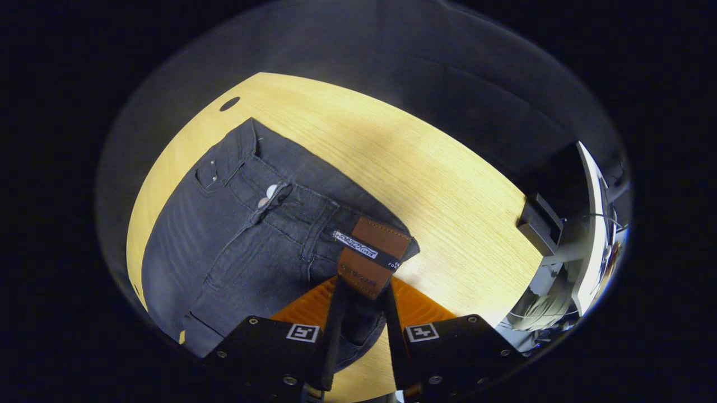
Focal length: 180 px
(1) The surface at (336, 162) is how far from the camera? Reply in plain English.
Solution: In camera coordinates, the surface at (336, 162) has a depth of 19.0cm.
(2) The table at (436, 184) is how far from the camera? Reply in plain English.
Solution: In camera coordinates, the table at (436, 184) has a depth of 17.9cm.
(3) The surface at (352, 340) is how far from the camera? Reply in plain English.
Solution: In camera coordinates, the surface at (352, 340) has a depth of 11.0cm.
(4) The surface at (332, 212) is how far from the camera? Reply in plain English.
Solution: In camera coordinates, the surface at (332, 212) has a depth of 14.6cm.
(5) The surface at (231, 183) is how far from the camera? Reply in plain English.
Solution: In camera coordinates, the surface at (231, 183) has a depth of 16.3cm.
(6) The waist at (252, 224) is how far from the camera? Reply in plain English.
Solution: In camera coordinates, the waist at (252, 224) has a depth of 14.5cm.
